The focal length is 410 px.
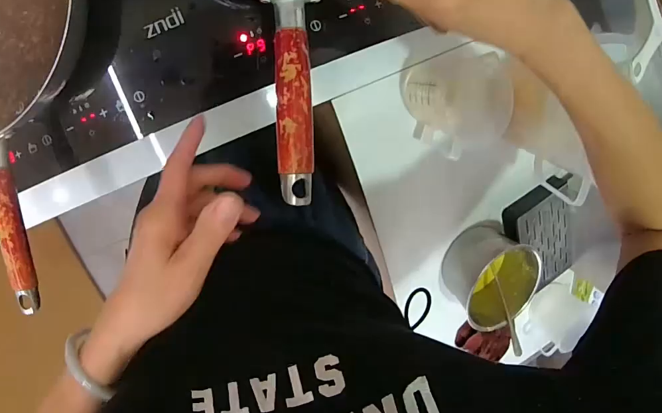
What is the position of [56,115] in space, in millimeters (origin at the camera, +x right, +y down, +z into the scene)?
(-264, -84, 323)

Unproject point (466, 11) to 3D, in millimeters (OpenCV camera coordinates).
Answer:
(81, -104, 201)

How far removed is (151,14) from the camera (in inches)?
12.46

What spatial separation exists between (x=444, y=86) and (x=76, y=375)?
0.53 m

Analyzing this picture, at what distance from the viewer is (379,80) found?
0.49m

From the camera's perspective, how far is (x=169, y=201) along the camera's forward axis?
0.25 metres

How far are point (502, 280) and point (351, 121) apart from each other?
36.9 centimetres

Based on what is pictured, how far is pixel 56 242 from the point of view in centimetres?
106.4

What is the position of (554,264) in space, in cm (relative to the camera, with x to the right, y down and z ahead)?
(40.5, 11.4, 64.5)

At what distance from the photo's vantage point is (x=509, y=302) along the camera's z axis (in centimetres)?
60.3

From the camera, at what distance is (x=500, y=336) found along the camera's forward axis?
2.293 feet

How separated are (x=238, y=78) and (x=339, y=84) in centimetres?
15.5

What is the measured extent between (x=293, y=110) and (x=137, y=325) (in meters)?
0.18

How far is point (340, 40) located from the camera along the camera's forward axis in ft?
1.23

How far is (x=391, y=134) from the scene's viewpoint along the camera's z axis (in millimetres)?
521

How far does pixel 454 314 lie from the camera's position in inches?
26.58
